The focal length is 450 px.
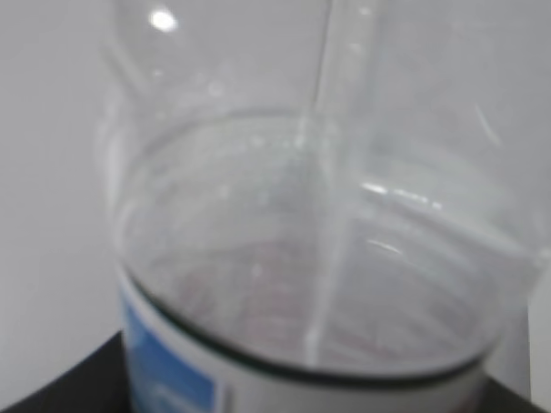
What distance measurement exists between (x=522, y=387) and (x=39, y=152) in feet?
1.067

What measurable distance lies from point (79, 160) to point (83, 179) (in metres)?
0.012

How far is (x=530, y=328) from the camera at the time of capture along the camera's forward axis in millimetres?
280

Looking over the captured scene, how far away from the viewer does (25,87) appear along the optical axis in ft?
0.892

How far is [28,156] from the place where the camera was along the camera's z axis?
0.897 feet

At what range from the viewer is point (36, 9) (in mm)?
274

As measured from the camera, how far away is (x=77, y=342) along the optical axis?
26.1cm

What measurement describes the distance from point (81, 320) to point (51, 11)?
189 mm

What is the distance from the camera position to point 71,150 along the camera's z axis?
0.277m

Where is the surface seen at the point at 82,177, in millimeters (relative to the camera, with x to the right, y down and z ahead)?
(-118, -18, 274)

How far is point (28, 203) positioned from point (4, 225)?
0.062 feet

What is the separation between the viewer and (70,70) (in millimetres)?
273

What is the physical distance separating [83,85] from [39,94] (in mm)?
27

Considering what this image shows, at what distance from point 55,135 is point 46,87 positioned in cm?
3.0

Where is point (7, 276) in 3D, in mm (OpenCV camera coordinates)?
(-158, 41, 268)

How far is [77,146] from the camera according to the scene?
0.907 feet

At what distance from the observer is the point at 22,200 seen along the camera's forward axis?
272 mm

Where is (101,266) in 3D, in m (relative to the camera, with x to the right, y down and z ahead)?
(-0.102, 0.035, 0.265)
